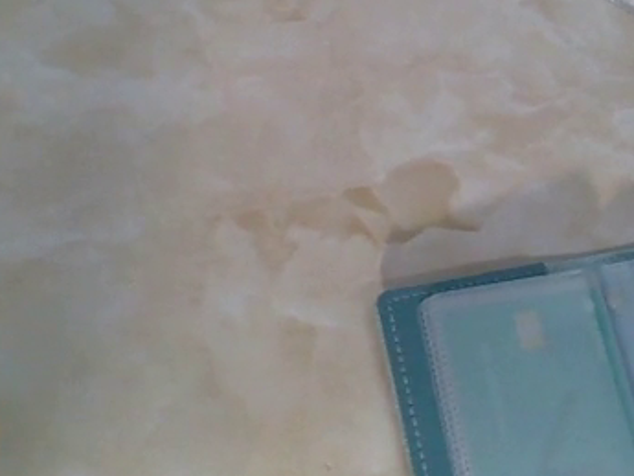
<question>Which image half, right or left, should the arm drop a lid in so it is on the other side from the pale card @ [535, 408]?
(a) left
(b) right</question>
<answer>a</answer>
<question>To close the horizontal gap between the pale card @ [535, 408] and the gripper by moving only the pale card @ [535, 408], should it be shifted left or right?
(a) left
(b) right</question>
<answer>a</answer>
